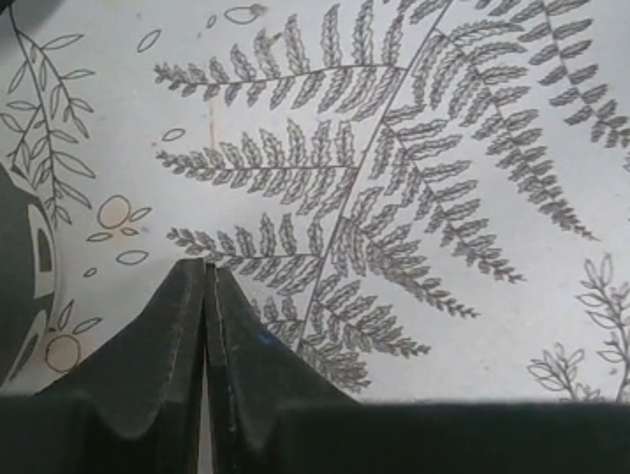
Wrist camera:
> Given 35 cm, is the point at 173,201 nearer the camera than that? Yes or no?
yes
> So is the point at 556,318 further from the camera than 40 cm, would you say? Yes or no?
no
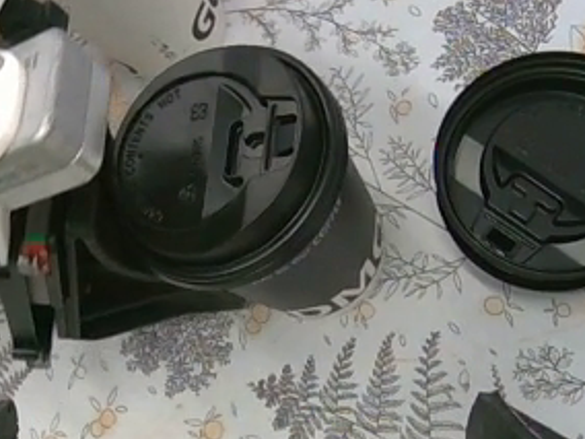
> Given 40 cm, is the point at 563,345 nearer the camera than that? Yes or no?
yes
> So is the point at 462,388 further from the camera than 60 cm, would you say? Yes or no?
no
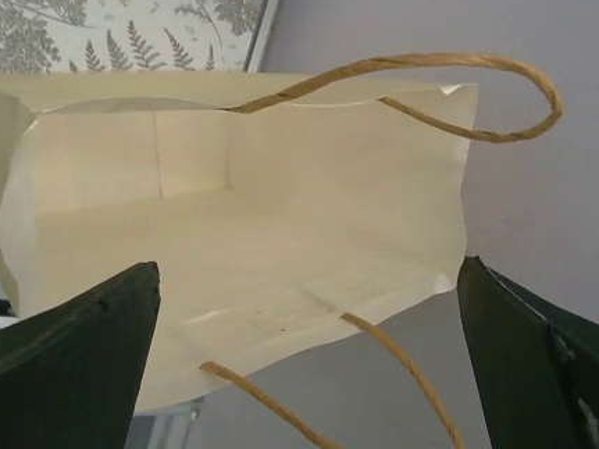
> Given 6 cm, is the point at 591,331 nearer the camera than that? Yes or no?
no
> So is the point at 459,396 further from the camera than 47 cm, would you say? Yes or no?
no
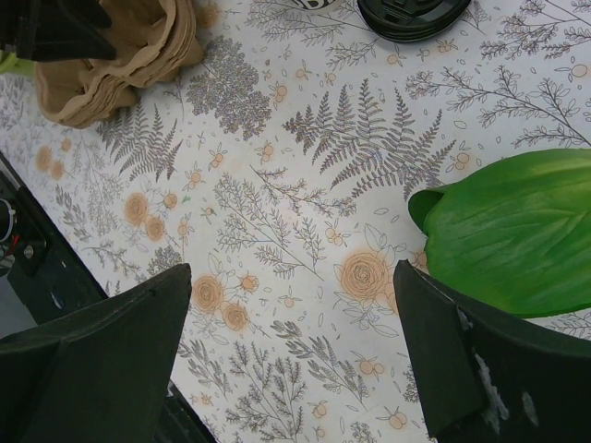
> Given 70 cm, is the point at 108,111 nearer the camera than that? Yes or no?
yes
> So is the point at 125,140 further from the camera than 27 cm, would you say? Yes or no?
yes
